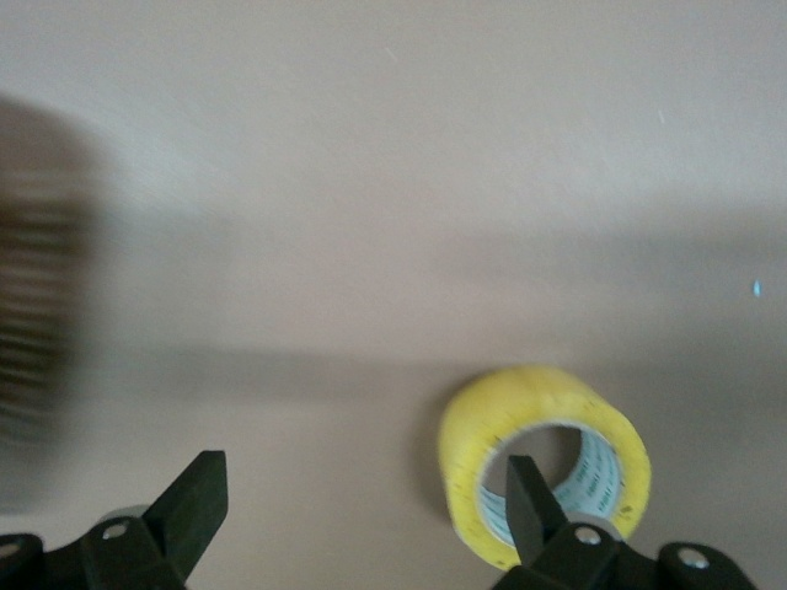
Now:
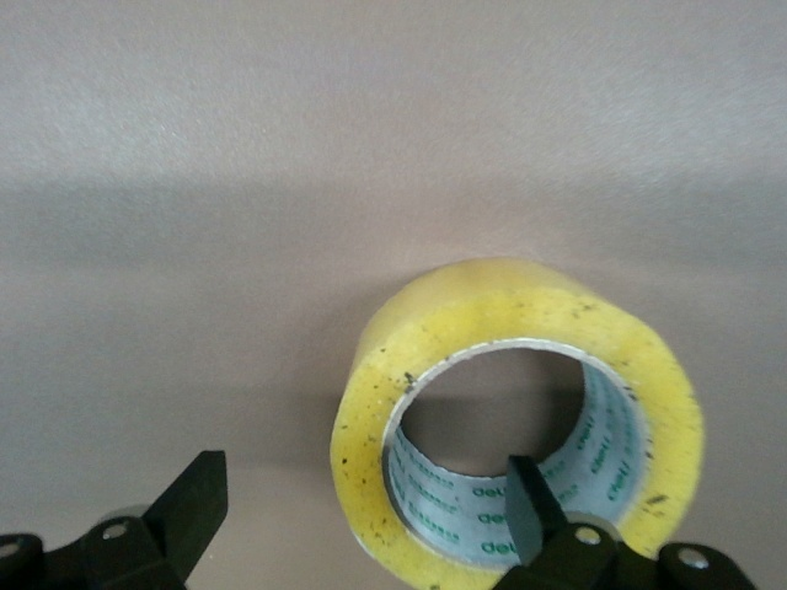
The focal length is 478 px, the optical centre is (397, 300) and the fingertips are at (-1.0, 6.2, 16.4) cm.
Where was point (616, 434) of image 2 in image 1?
[603, 472]
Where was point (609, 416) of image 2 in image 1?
[598, 461]
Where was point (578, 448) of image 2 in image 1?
[578, 480]
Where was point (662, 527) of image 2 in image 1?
[628, 525]
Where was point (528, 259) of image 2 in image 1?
[551, 365]
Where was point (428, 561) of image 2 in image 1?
[498, 546]
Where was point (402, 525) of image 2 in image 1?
[484, 524]
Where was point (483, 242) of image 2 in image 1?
[525, 354]
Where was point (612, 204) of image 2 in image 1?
[603, 334]
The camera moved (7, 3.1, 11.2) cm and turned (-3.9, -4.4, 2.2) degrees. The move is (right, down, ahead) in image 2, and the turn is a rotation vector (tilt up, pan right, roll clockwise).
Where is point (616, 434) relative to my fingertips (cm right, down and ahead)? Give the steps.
Match in image 1: (603, 472)
Lens distortion: small
With the camera's turn undone = (603, 472) rotated by (3.9, 4.4, -2.2) degrees = (649, 433)
Parallax in x = 649 - 616 = 33 px
Pixels from centre = 649 - 397 = 252 px
Depth = (focal length * move right - pixels from centre * move ahead) / parallax = (478 * 7 - 252 * 11.2) / 33 = (3346 - 2822.4) / 33 = 523.6 / 33 = 15.9 cm
Right of the camera = (x - centre x) * depth / focal length = (616 - 397) * 15.9 / 478 = 7.3 cm
Down from the camera = (y - centre y) * depth / focal length = (434 - 300) * 15.9 / 478 = 4.5 cm
From the fingertips = (right, down, depth) - fingertips = (7.3, 4.5, 15.9) - (-1.0, 6.2, 16.4) = (8.3, -1.7, -0.5) cm
Between the fingers? no
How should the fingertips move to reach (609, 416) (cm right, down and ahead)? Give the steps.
Match in image 1: (598, 461)
Lens distortion: small
With the camera's turn undone = (598, 461) rotated by (3.9, 4.4, -2.2) degrees = (644, 422)
Parallax in x = 644 - 609 = 35 px
Pixels from centre = 644 - 397 = 247 px
Depth = (focal length * move right - pixels from centre * move ahead) / parallax = (478 * 7 - 247 * 11.2) / 35 = (3346 - 2766.4) / 35 = 579.6 / 35 = 16.6 cm
Right of the camera = (x - centre x) * depth / focal length = (609 - 397) * 16.6 / 478 = 7.4 cm
Down from the camera = (y - centre y) * depth / focal length = (416 - 300) * 16.6 / 478 = 4.0 cm
From the fingertips = (right, down, depth) - fingertips = (7.4, 4.0, 16.6) - (-1.0, 6.2, 16.4) = (8.4, -2.2, 0.2) cm
Between the fingers? no
